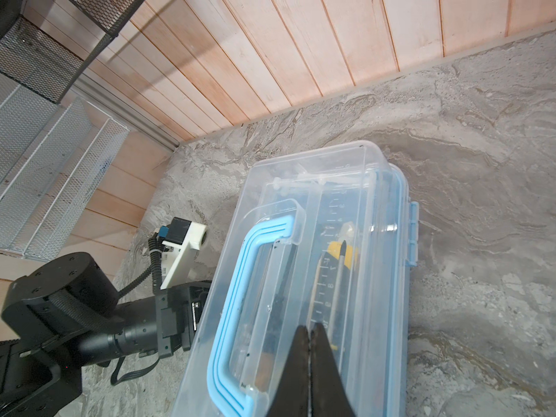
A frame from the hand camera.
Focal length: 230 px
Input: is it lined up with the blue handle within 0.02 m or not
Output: nope
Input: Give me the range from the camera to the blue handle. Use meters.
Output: 0.20 m
